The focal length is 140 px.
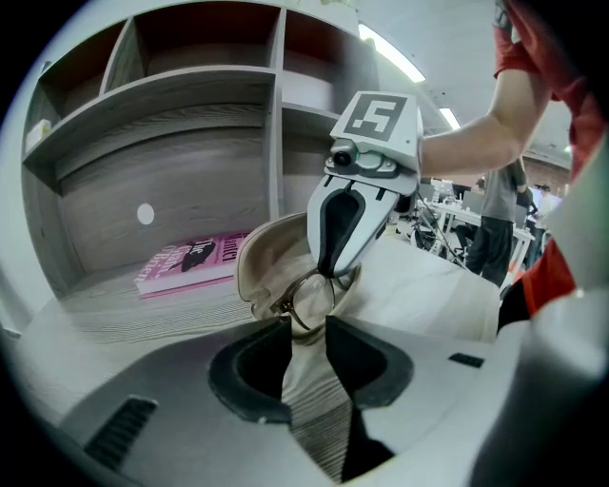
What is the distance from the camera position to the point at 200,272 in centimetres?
18.6

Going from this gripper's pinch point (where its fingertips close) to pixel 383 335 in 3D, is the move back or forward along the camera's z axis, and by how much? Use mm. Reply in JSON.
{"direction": "back", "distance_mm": 47}

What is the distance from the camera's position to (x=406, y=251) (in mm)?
295

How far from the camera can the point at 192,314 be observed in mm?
141

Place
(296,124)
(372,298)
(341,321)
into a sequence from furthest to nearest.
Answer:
(296,124)
(372,298)
(341,321)

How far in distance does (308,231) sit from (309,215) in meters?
0.020

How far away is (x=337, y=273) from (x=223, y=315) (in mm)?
142

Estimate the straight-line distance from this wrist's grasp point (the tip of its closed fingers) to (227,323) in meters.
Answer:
0.105

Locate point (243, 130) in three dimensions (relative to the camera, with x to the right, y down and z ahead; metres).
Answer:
(-0.142, -0.260, 0.260)

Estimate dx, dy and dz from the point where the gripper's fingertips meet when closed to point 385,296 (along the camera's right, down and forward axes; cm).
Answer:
(10.2, 1.8, 6.5)

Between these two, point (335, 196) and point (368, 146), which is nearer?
point (368, 146)

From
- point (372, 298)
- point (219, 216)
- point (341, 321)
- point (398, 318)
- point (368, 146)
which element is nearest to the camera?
point (341, 321)

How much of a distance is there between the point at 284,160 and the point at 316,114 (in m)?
0.147

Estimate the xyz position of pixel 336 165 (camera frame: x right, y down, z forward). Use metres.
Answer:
(0.034, -0.086, 0.142)

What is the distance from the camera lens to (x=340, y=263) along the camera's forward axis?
135 millimetres

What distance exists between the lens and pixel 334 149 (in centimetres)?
12.7

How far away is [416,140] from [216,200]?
0.368 metres

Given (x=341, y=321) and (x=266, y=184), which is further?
(x=266, y=184)

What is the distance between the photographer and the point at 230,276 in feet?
0.703

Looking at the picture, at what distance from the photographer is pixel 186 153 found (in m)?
0.228

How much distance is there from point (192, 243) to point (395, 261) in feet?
1.420

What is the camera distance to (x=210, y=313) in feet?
0.484

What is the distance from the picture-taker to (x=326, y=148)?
358mm

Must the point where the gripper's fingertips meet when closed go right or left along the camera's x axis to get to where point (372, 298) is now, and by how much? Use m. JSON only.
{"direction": "right", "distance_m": 0.082}

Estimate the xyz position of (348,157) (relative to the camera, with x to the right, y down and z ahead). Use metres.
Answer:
(0.043, -0.087, 0.126)

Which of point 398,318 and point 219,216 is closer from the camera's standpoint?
point 398,318

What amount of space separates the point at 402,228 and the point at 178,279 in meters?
3.245
